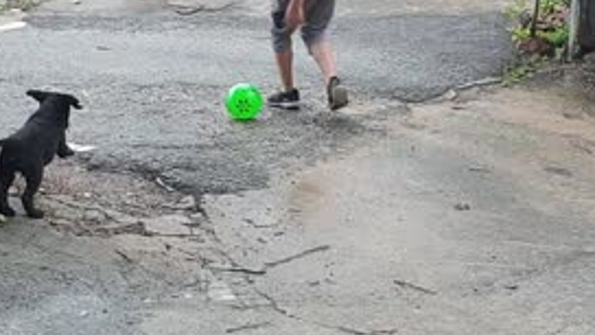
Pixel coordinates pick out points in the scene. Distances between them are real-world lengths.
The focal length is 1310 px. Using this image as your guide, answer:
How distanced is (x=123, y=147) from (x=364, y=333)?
306 cm

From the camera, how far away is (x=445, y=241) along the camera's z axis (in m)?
6.49

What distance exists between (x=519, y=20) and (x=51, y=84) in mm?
4515

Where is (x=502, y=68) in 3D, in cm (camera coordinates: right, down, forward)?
(164, -79, 1054)

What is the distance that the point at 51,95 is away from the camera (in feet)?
21.9

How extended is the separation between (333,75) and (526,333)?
146 inches

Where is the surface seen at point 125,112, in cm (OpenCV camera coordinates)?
(-116, -37, 878)

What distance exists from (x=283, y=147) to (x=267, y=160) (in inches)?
11.3

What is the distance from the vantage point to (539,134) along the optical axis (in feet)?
28.1

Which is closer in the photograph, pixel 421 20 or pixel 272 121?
pixel 272 121

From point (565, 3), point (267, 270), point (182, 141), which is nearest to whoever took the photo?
point (267, 270)

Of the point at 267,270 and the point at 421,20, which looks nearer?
the point at 267,270

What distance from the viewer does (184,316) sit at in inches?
212

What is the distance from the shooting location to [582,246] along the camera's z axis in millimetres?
6433

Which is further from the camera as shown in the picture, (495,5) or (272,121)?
(495,5)

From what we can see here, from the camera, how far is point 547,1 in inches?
479

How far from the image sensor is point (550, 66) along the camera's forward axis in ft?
34.1

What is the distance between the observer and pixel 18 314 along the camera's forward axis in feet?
17.4

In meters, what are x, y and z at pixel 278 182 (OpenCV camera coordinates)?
(-0.11, 0.09, 7.34)

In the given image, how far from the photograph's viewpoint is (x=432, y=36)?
38.3 ft

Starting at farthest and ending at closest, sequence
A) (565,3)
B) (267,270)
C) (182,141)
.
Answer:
(565,3)
(182,141)
(267,270)

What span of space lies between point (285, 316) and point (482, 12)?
25.5 ft

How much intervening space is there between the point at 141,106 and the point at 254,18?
4.07 m
